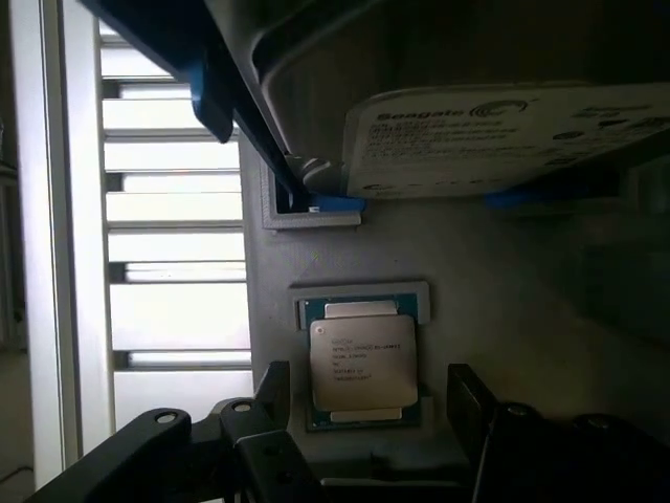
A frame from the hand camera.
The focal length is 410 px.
Work out how far the cpu at (355, 362) is from the hard drive at (504, 131). [centimetres]
11.3 centimeters
What's the distance to the cpu at (355, 362) from the camera position in centimetres?
16.4 centimeters
How far away does the hard drive at (504, 131) sit from the point where this was shot in centimetres?
7.3 centimeters
